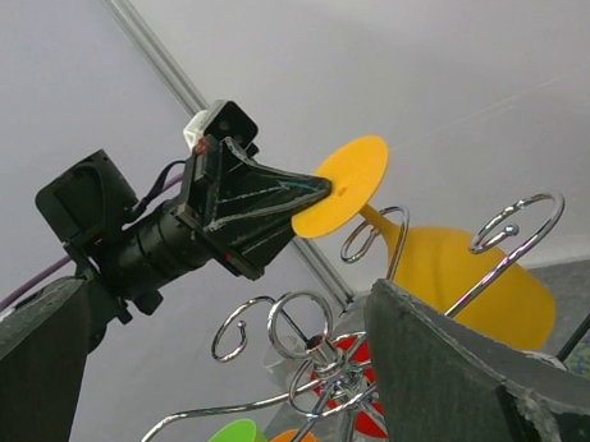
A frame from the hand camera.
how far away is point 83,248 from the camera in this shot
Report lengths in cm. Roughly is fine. Estimated at 42 cm.
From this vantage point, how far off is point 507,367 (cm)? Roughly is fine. That's 9 cm.
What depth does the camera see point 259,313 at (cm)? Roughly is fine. That's 103 cm.
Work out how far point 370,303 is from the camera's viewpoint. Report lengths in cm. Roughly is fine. Close to 15 cm.
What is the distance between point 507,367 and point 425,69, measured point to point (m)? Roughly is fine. 0.72 m or so.
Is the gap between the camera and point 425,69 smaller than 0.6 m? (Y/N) N
